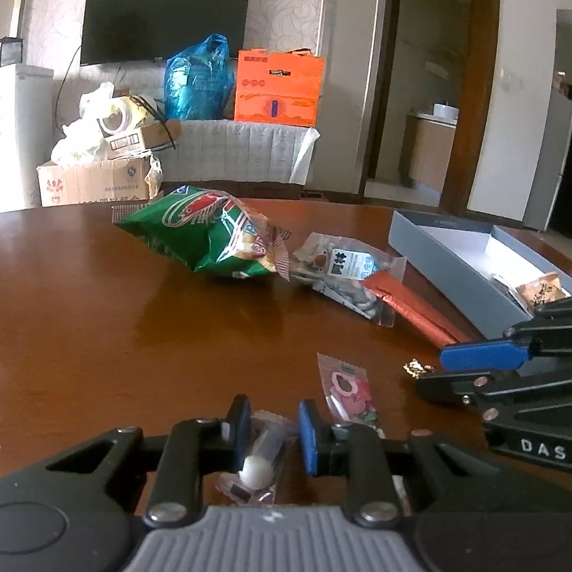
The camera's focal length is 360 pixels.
From where the camera stands, is the brown table near (48, 313) or the white ball near (256, 469) closer?

The white ball.

How far should the jaws open to grab the green cracker bag near (216, 235)? Give it in cm.

About 6.8cm.

The green cracker bag near (216, 235) vs the pink wrapped sweet near (349, 390), which is nearer the lens?

The pink wrapped sweet.

